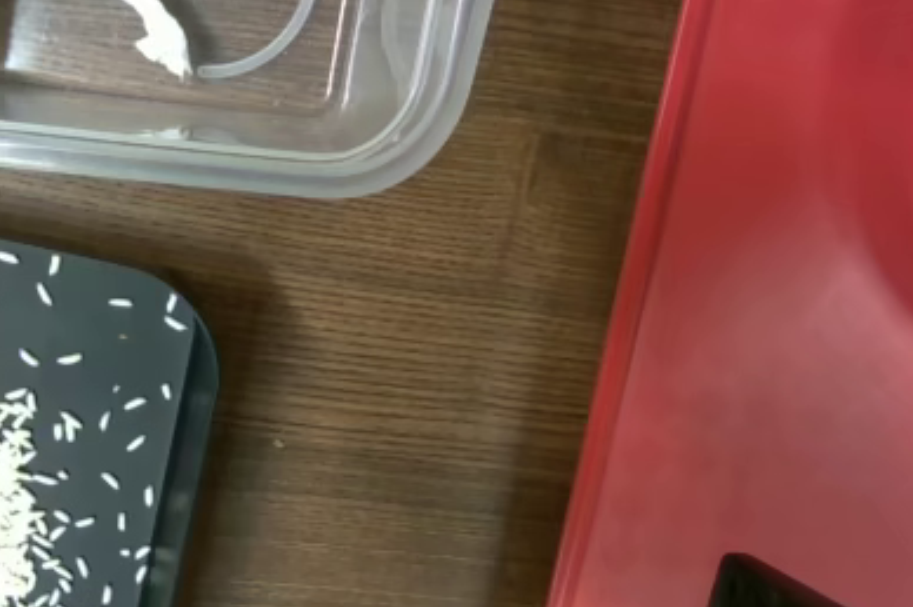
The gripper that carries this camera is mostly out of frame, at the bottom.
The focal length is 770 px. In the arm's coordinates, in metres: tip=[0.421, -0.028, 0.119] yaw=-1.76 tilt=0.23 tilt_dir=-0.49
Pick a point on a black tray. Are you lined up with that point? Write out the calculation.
Black tray: pixel (142, 344)
Spot straight below the gripper: (310, 337)
Gap right in the image ≈ -0.048 m
Gap up in the image ≈ -0.001 m
Image right, in the arm's axes = (cos(yaw), sin(yaw)) = (cos(-1.76), sin(-1.76)) = (-0.188, -0.982)
Image up, in the arm's axes = (-sin(yaw), cos(yaw)) = (0.982, -0.188)
Move = gap right · image right + gap up · image up = -0.048 · (-0.188, -0.982) + (-0.001) · (0.982, -0.188) = (0.008, 0.047) m
Target = tip + move = (0.421, -0.028) + (0.008, 0.047) = (0.429, 0.019) m
Length of the move = √(0.008² + 0.047²) = 0.048 m
Lined up (within 0.02 m)? 0.048 ≥ 0.02, so no
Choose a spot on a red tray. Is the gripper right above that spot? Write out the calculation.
Red tray: pixel (831, 434)
Spot straight below the gripper: (310, 337)
Gap right in the image ≈ 0.166 m
Gap up in the image ≈ -0.033 m
Image right, in the arm's axes = (cos(yaw), sin(yaw)) = (cos(-1.76), sin(-1.76)) = (-0.188, -0.982)
Image up, in the arm's axes = (-sin(yaw), cos(yaw)) = (0.982, -0.188)
Move = gap right · image right + gap up · image up = 0.166 · (-0.188, -0.982) + (-0.033) · (0.982, -0.188) = (-0.064, -0.157) m
Target = tip + move = (0.421, -0.028) + (-0.064, -0.157) = (0.357, -0.185) m
Length of the move = √((-0.064)² + (-0.157)²) = 0.170 m
Lined up (within 0.02 m)? 0.170 ≥ 0.02, so no
